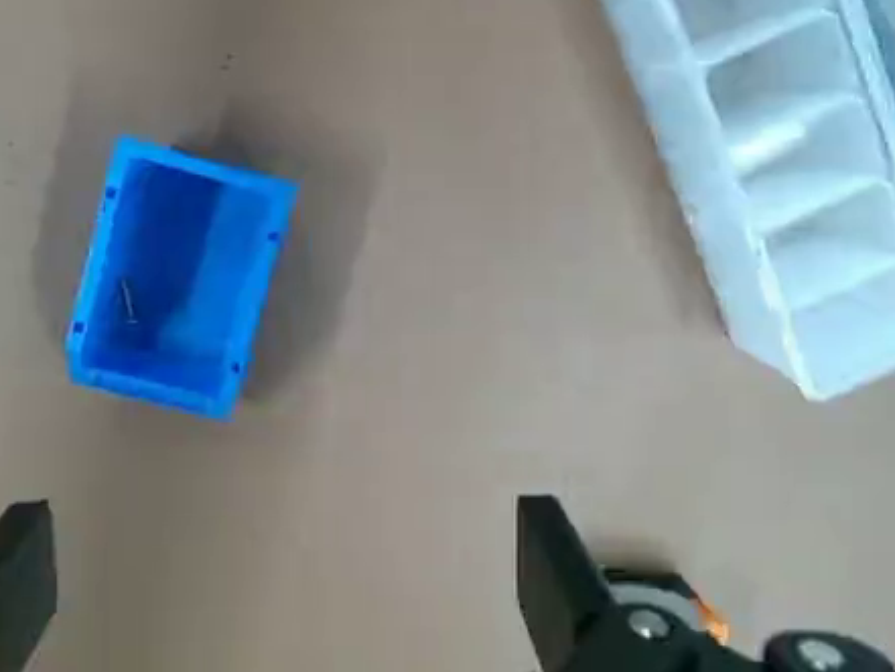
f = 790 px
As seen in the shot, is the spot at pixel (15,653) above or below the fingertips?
below
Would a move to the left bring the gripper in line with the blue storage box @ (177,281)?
yes
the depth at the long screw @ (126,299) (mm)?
561 mm
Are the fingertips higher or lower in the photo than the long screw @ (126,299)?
lower
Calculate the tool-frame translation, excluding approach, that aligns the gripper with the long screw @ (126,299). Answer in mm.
left: 142 mm, down: 44 mm
